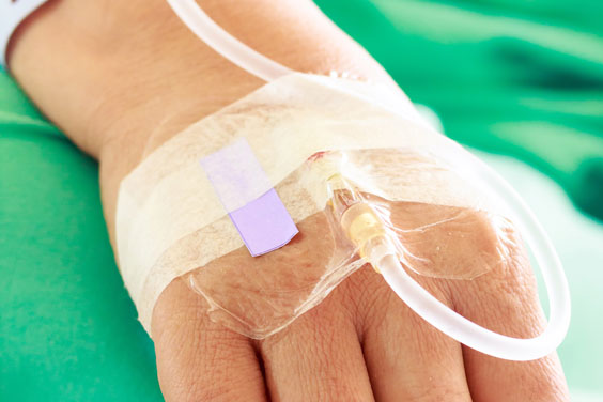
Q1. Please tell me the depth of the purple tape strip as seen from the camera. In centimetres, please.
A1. roughly 32.1 cm

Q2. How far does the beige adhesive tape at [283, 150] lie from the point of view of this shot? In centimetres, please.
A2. roughly 32.6 cm

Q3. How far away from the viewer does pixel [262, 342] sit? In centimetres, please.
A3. roughly 31.1 cm

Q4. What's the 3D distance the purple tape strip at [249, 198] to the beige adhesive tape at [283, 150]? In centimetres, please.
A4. roughly 1.5 cm

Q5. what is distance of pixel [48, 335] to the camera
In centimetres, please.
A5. roughly 33.0 cm

